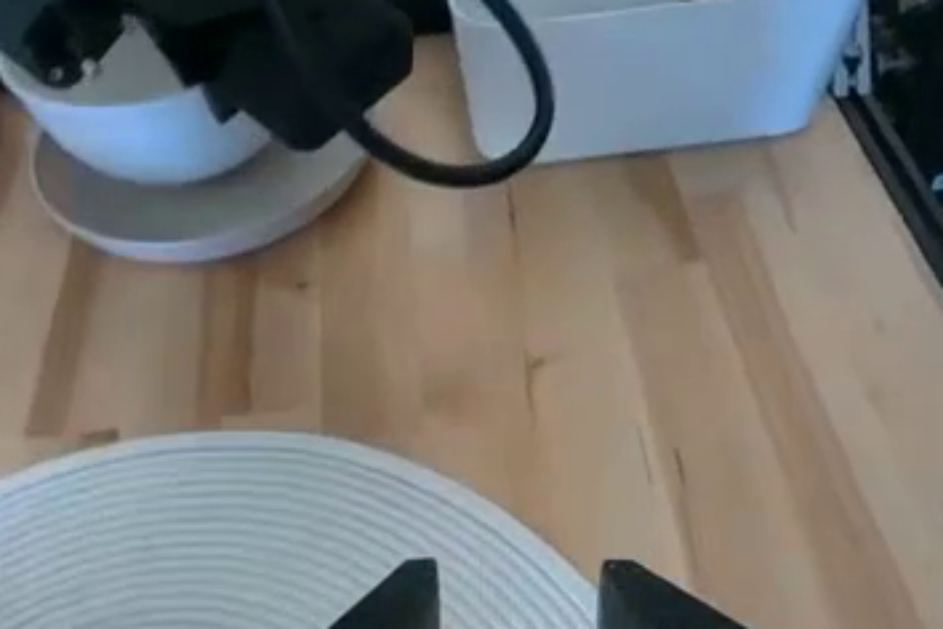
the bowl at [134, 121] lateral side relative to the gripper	left
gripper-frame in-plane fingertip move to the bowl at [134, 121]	14.7 centimetres to the left / 6.1 centimetres up
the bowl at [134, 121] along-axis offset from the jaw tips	30.7 centimetres
